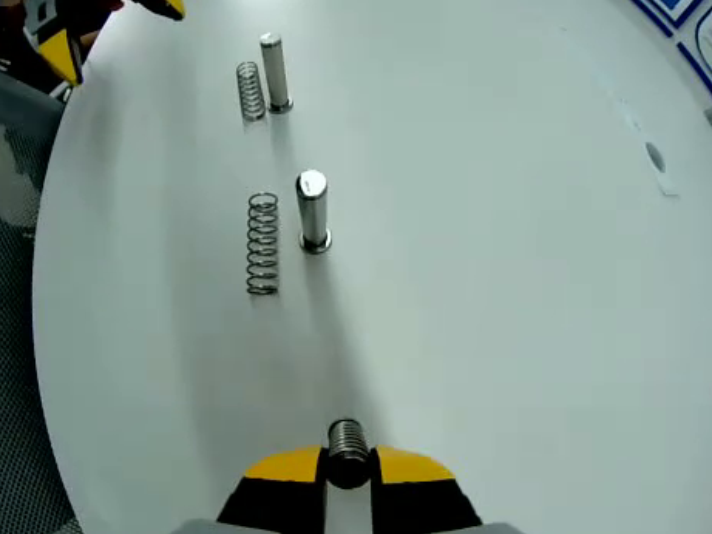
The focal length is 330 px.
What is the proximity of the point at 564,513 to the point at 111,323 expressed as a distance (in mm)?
304

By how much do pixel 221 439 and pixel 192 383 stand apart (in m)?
0.032

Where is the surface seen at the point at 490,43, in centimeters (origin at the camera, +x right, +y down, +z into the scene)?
(12.8, -21.8, 24.1)

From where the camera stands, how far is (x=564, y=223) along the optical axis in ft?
0.616

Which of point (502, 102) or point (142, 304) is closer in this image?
point (142, 304)

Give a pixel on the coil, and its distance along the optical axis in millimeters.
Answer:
(348,442), 111 millimeters

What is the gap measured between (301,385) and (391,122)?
0.164 m

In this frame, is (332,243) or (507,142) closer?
(332,243)

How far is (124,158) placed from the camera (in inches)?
6.90

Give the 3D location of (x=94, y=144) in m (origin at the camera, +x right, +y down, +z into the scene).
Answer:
(-0.199, -0.100, 0.178)

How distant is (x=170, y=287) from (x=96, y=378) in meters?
0.074

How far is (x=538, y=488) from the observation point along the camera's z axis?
0.452 feet

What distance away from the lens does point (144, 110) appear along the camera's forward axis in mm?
188

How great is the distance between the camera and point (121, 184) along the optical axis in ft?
0.556

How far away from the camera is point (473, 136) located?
0.653 ft

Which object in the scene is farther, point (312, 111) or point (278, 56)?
point (312, 111)

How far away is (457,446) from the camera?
14.3 centimetres

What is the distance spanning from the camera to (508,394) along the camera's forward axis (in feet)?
0.503
